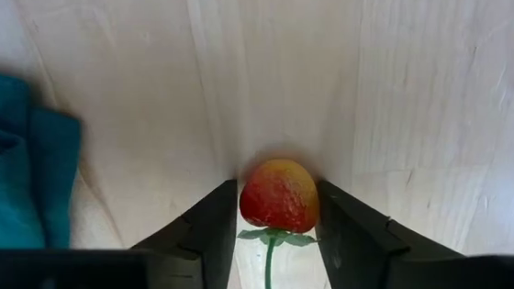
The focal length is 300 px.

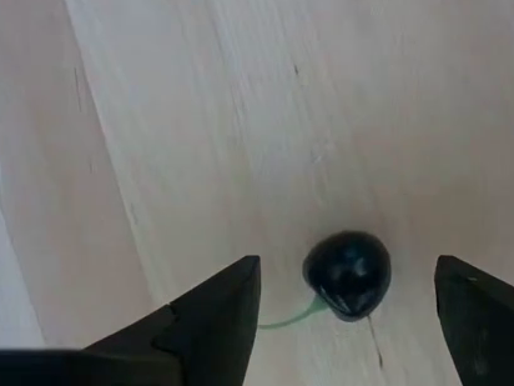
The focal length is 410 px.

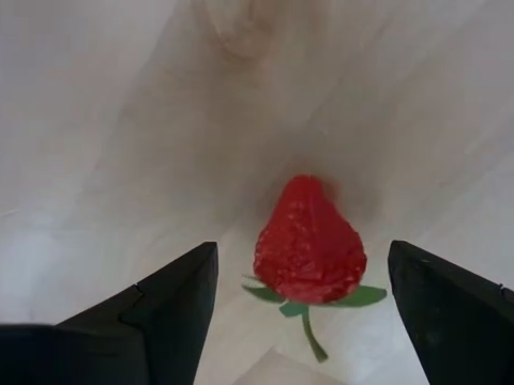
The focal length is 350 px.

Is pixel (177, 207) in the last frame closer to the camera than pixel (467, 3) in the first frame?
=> nope
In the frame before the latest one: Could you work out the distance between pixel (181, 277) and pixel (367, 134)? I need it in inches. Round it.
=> 3
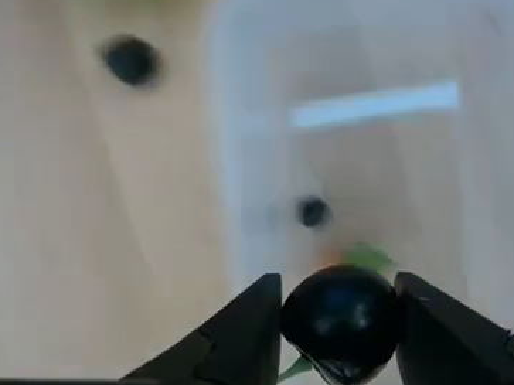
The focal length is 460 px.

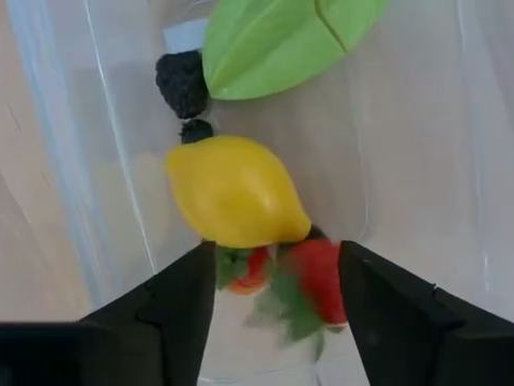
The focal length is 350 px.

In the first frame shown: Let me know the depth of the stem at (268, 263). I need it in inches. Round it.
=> 4
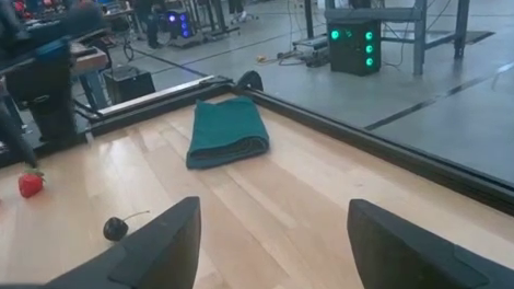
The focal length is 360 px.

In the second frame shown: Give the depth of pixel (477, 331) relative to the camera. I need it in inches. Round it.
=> 3
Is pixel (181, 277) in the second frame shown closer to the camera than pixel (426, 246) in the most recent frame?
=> nope
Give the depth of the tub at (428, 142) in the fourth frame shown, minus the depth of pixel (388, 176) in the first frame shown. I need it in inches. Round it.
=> 5
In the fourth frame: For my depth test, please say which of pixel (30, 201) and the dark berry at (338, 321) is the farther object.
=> pixel (30, 201)
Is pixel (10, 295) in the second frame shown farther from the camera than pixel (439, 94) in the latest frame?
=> nope
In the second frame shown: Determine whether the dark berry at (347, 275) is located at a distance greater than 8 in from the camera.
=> nope
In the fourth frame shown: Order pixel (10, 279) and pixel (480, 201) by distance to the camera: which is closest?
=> pixel (480, 201)
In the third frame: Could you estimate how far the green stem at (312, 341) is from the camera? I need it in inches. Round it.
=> 6
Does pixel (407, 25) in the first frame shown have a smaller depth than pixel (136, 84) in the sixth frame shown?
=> yep
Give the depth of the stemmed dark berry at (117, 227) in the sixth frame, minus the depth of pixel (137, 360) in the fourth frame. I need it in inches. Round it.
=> 5
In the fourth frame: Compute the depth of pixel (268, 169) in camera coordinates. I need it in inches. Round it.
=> 9
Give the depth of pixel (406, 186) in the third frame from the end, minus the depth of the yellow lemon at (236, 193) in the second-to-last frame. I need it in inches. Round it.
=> 4
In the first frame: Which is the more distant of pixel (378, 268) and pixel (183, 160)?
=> pixel (183, 160)
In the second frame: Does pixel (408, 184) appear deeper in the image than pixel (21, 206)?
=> nope
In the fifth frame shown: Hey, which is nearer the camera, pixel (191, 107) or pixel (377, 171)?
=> pixel (191, 107)
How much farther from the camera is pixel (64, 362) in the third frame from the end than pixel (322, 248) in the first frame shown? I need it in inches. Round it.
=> 6
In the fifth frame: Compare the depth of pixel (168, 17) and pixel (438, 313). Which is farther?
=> pixel (168, 17)
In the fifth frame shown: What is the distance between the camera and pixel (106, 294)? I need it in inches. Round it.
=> 7
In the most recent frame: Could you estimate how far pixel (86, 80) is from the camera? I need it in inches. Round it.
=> 78
